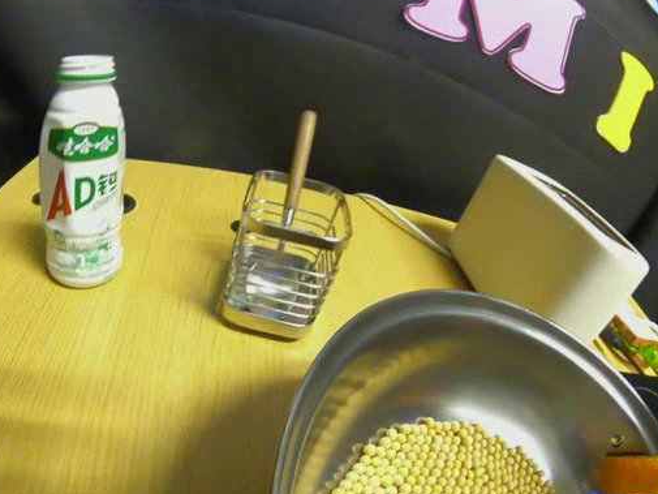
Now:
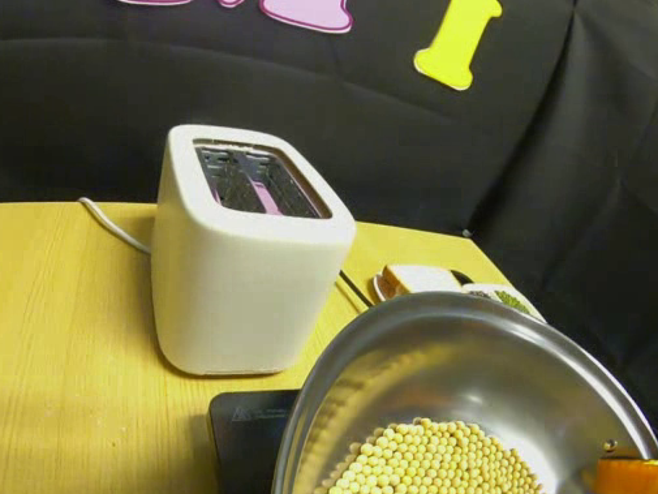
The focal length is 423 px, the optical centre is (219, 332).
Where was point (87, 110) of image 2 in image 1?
[366, 114]
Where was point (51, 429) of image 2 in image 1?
hidden
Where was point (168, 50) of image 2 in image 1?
[440, 79]
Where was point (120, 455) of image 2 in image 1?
hidden
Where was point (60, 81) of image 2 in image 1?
[349, 81]
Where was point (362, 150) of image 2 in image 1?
hidden
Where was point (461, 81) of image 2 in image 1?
[623, 145]
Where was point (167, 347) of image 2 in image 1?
hidden
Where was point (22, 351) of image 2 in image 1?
hidden
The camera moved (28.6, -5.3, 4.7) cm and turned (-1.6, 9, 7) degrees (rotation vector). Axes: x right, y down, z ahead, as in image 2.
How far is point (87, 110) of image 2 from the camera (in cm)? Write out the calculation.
Match in image 1: (366, 114)
Lens distortion: too large to triangulate
Estimated depth: about 51.9 cm
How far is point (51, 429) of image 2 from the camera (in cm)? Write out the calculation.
Match in image 1: hidden, so can't triangulate
Estimated depth: about 30.2 cm
